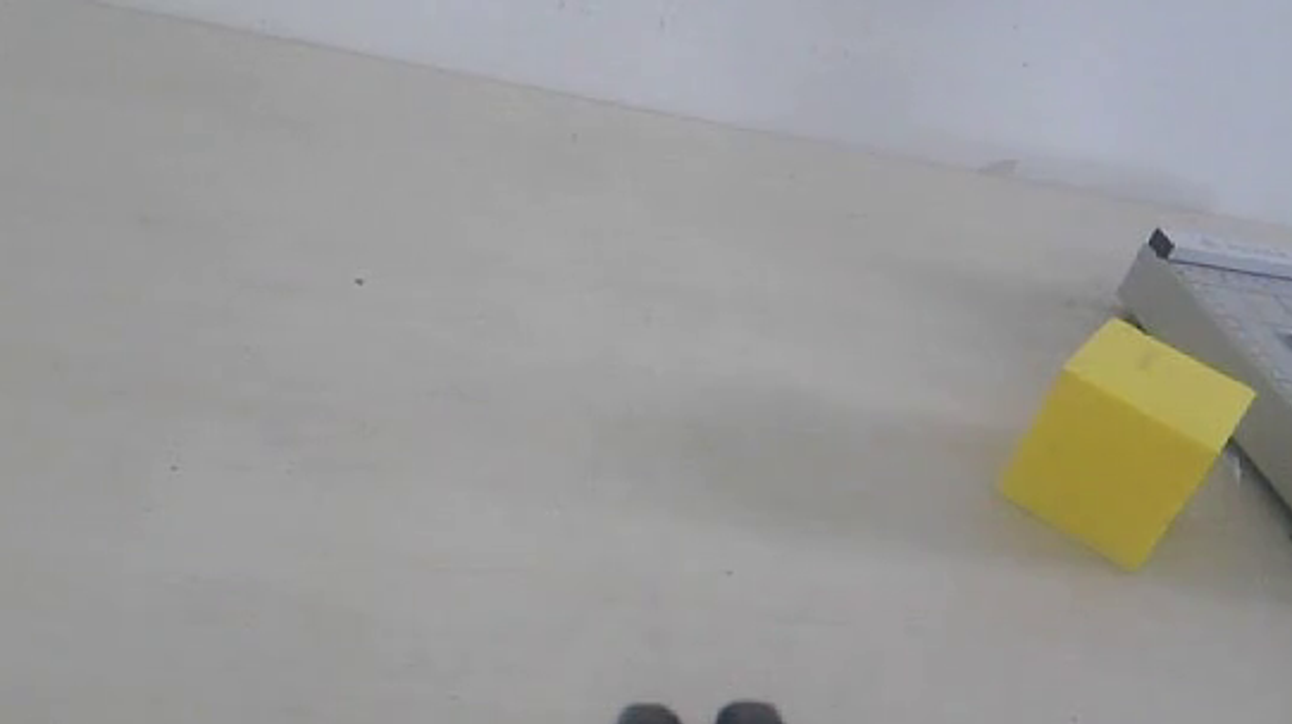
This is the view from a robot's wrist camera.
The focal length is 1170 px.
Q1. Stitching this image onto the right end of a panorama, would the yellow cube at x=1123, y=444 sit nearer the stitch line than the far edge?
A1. no

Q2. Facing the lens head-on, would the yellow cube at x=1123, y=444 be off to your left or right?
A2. left

